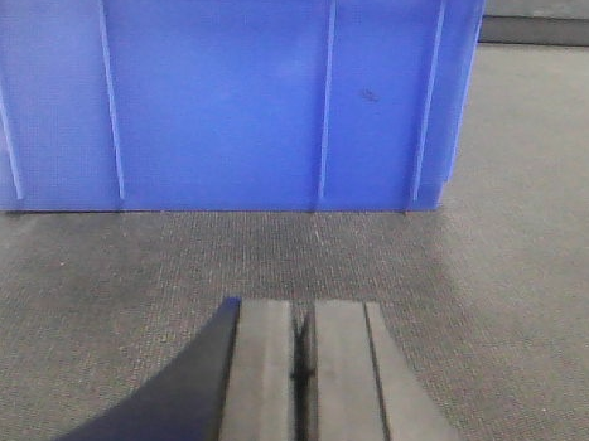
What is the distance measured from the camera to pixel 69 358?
0.30 meters

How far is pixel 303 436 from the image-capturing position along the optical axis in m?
0.08

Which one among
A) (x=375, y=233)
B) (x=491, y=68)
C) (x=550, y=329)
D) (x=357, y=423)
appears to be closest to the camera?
(x=357, y=423)

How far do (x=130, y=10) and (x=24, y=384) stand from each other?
0.693 feet

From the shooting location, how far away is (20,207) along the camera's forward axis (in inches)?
16.62

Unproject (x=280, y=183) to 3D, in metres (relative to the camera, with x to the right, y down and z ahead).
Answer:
(-0.010, -0.026, 0.430)

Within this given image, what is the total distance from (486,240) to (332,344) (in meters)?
0.34

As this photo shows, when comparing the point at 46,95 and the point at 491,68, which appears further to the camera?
the point at 491,68

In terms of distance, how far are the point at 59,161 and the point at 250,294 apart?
160 mm

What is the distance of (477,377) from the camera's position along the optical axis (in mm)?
302

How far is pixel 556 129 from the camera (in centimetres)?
63.8

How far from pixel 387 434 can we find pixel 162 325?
25.7 centimetres

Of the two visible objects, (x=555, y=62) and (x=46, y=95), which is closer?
(x=46, y=95)

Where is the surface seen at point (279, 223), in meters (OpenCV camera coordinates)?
(-0.010, 0.002, 0.427)

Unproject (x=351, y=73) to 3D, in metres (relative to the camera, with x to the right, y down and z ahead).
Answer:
(0.036, -0.093, 0.394)

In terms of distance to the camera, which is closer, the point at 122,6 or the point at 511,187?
the point at 122,6

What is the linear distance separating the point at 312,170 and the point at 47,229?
0.18 m

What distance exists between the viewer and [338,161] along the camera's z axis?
425 millimetres

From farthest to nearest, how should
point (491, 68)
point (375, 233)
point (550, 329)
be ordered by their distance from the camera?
point (491, 68) → point (375, 233) → point (550, 329)

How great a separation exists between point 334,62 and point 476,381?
0.21 m

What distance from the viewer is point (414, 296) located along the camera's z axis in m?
0.36

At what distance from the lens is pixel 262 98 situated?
0.40 meters

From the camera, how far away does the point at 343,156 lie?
42.4cm
